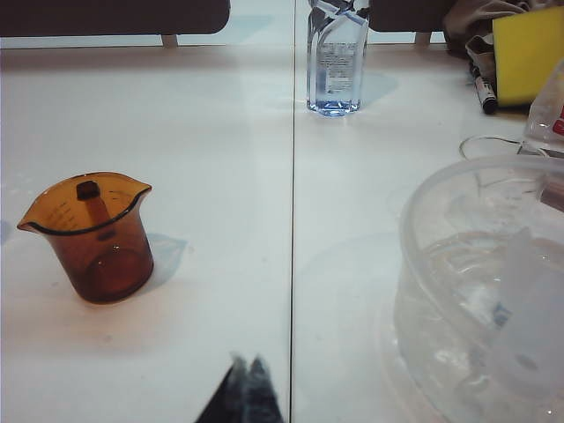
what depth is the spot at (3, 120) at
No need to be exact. 452 millimeters
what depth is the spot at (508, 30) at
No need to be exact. 442 millimeters
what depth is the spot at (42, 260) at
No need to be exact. 279 millimeters
